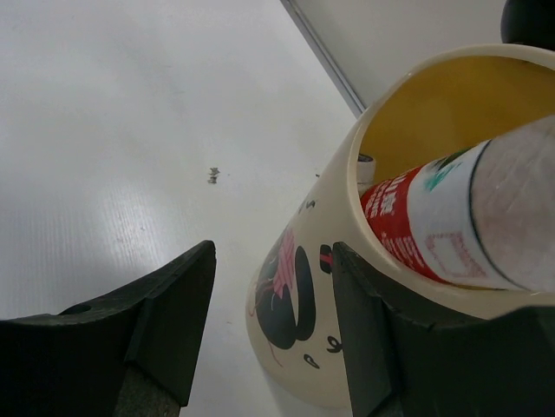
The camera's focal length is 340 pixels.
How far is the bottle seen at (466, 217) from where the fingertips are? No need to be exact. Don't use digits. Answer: eight centimetres
